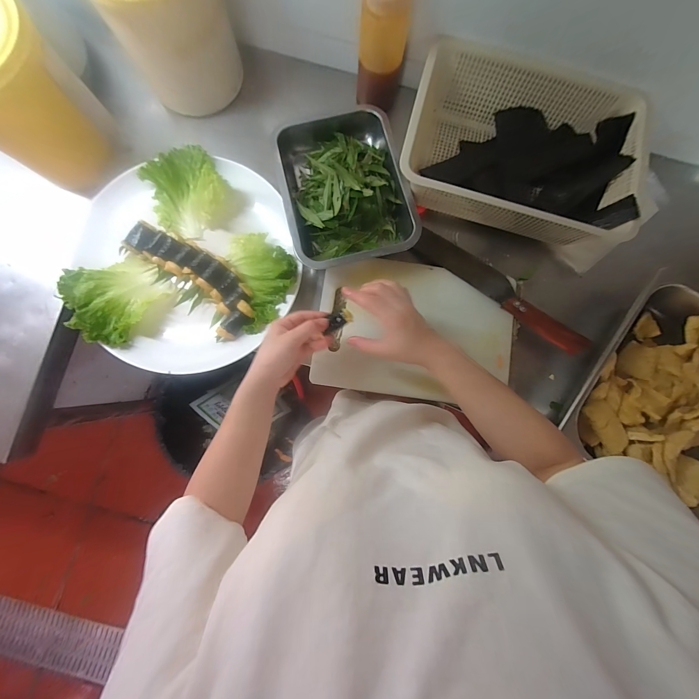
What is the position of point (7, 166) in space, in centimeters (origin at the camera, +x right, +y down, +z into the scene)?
(-67.8, -36.4, 60.3)

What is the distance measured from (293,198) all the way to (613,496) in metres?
0.520

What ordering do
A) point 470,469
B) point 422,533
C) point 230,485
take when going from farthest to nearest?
point 230,485
point 470,469
point 422,533

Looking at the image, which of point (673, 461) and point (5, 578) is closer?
point (673, 461)

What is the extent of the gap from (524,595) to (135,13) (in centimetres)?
67.6

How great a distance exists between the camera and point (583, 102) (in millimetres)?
464

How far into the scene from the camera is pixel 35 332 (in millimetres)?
524

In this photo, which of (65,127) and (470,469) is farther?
(65,127)

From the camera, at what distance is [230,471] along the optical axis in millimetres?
344

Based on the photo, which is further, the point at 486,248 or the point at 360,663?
the point at 486,248

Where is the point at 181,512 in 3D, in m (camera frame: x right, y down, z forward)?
(-0.164, 0.160, 0.297)

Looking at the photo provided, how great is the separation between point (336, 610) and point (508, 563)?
104 millimetres

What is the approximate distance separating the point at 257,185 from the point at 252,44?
0.833 feet

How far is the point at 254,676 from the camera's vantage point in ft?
0.501

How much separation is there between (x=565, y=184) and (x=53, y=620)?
81.93 inches

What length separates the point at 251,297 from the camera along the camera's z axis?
0.471 meters

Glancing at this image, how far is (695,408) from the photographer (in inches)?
17.62

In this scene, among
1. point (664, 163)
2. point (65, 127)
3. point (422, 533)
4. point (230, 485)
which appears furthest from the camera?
point (664, 163)

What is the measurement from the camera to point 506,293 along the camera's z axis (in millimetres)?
481

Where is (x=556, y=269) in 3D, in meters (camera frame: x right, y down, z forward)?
(0.350, -0.136, 0.514)

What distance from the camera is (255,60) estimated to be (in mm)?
527

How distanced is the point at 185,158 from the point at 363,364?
1.391 ft

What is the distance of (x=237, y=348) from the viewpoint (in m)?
0.470
